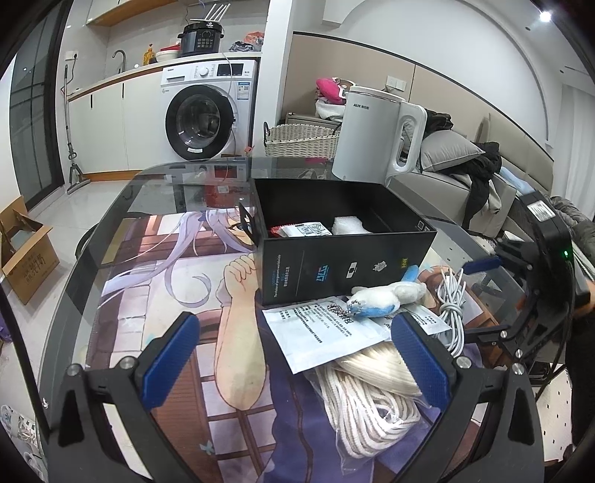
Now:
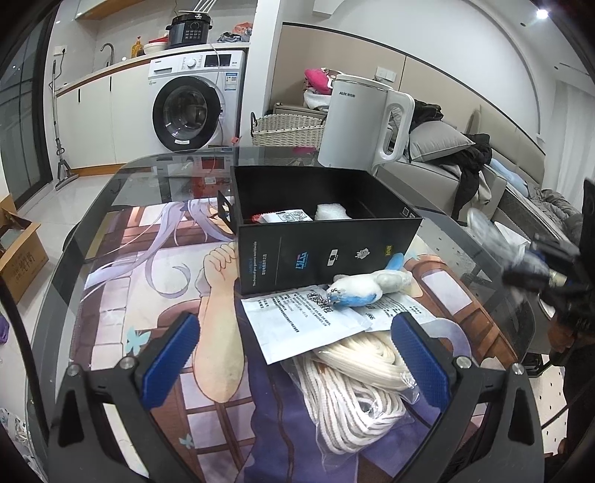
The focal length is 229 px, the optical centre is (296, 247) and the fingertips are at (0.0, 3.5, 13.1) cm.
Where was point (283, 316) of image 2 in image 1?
[306, 327]
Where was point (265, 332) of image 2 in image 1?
[288, 342]
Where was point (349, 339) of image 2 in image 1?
[370, 348]
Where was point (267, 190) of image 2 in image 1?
[286, 203]
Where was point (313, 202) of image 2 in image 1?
[330, 215]
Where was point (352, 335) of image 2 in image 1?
[373, 345]
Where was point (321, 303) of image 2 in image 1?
[342, 314]
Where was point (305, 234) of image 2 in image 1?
[326, 248]
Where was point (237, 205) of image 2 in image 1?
[261, 218]
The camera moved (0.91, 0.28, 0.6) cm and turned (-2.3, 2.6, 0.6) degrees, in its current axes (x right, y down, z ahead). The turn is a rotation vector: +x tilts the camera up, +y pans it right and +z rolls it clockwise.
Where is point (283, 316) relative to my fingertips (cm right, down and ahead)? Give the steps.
In image 1: (306, 327)
Lens distortion: too large to triangulate
Estimated depth ≈ 15.8 cm
Right of the camera ≈ -0.9 cm
Down from the camera ≈ 5.0 cm
From the fingertips = (right, down, depth) - fingertips = (-0.9, 5.0, 15.8) - (0.0, 3.5, 13.1) = (-0.9, 1.5, 2.7) cm
Between the fingers? no
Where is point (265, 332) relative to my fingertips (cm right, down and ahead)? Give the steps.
In image 1: (288, 342)
Lens distortion: too large to triangulate
Estimated depth ≈ 14.3 cm
Right of the camera ≈ -2.0 cm
Down from the camera ≈ 5.6 cm
From the fingertips = (right, down, depth) - fingertips = (-2.0, 5.6, 14.3) - (0.0, 3.5, 13.1) = (-2.0, 2.1, 1.2) cm
Between the fingers? no
